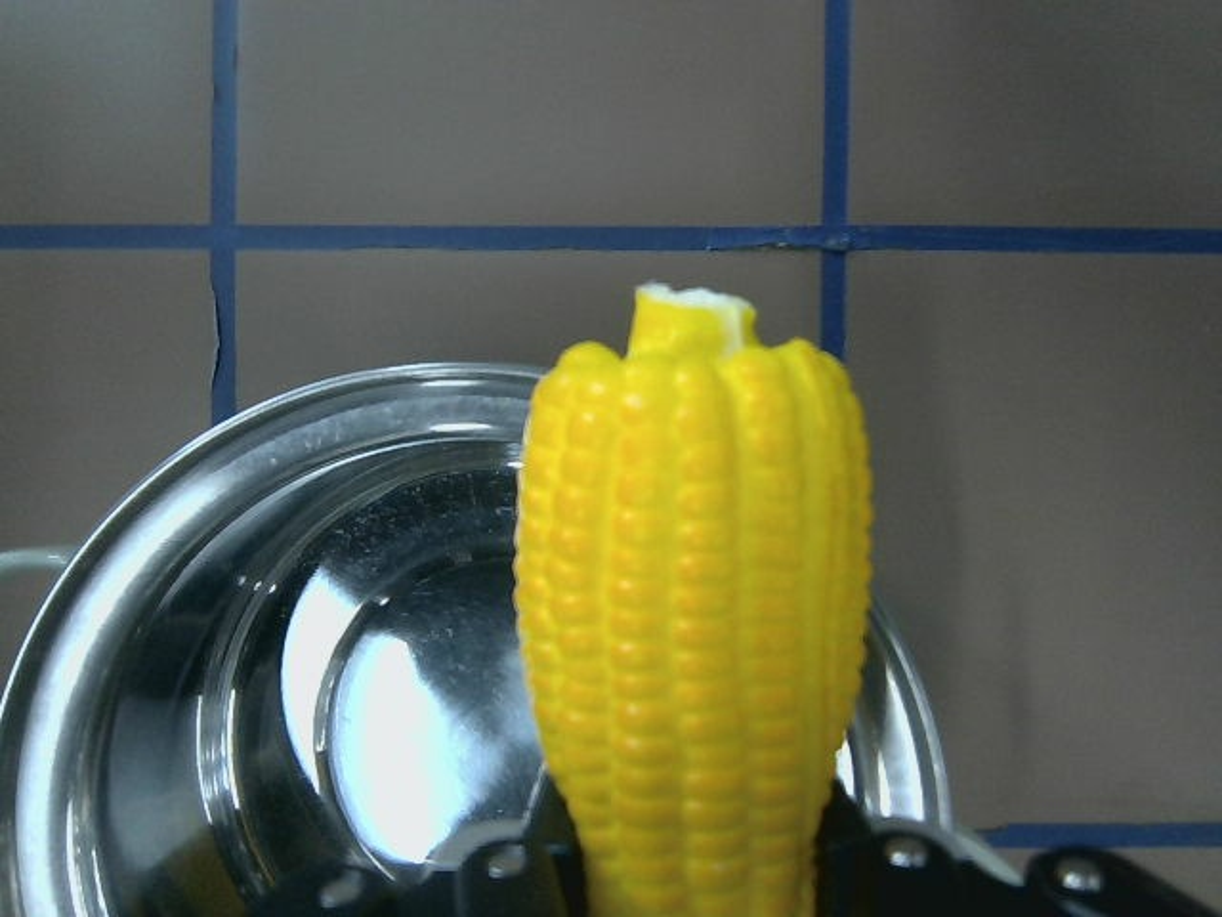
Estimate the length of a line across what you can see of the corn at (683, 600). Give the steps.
Actual span ≈ 5.1 cm
Opposite edges: (516, 600), (867, 600)
Span in the image = 867 − 516 = 351 px
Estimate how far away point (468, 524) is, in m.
0.311
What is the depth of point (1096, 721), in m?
0.350
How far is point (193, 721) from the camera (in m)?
0.266
